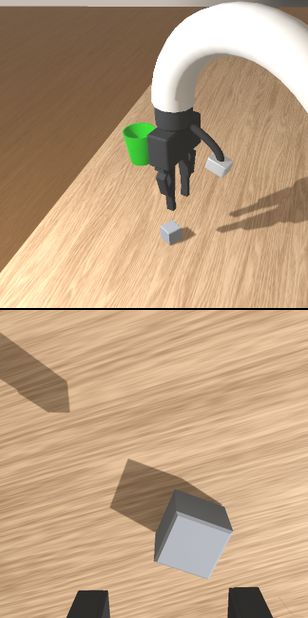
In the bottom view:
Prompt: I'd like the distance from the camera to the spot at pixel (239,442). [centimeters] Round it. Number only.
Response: 19

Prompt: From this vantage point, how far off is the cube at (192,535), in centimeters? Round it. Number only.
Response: 18

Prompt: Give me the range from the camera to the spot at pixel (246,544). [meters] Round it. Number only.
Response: 0.22

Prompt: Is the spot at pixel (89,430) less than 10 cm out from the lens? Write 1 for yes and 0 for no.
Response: 0

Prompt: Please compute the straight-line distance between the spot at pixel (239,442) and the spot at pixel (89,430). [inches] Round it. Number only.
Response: 3

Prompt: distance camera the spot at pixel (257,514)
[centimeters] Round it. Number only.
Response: 21

